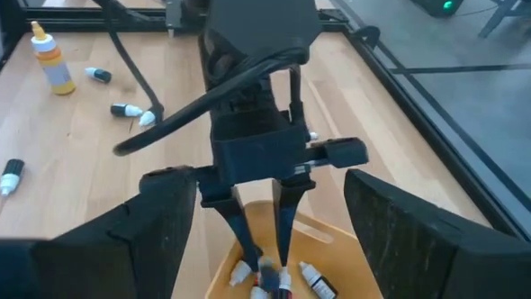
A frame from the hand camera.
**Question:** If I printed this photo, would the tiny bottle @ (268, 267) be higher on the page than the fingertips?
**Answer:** No.

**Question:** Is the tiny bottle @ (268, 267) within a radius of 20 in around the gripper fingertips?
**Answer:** Yes.

